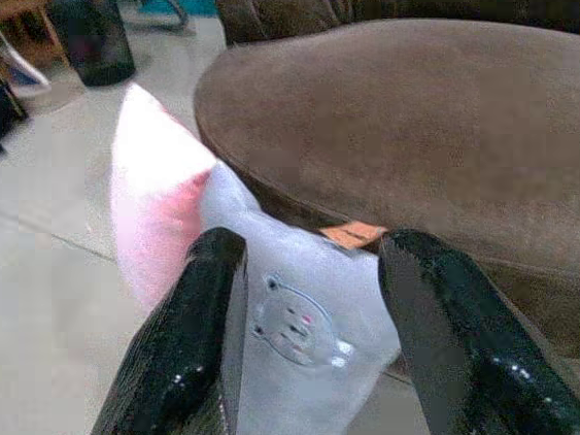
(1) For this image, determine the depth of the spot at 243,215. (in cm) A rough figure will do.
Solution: 40 cm
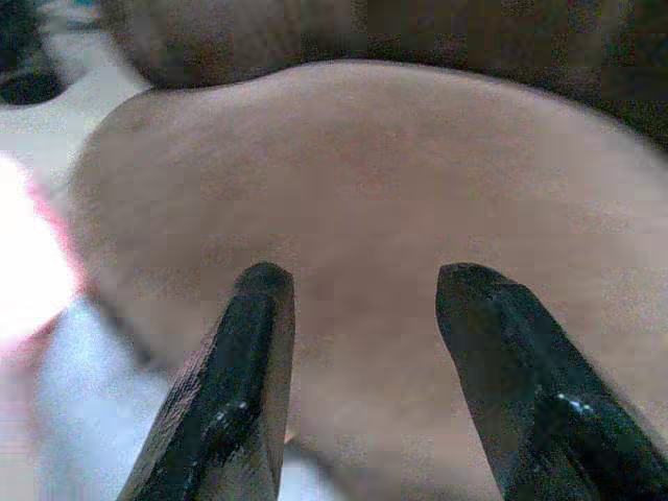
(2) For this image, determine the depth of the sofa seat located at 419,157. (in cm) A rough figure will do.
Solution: 36 cm
